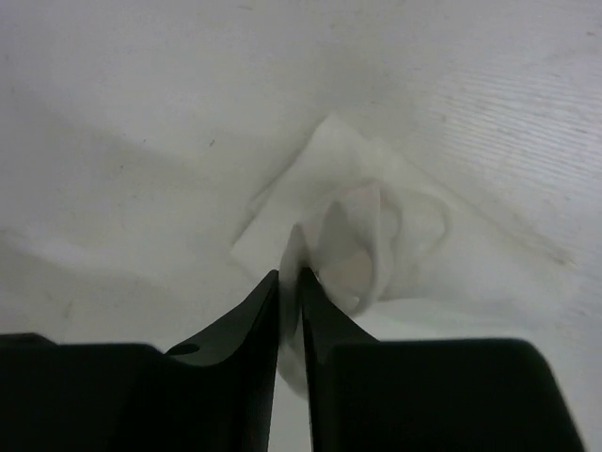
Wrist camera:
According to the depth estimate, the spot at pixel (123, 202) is 28 centimetres from the camera.
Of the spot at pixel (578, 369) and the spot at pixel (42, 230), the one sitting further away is the spot at pixel (42, 230).
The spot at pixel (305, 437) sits 27 centimetres from the camera.
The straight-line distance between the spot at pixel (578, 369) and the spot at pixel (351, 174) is 17 centimetres.
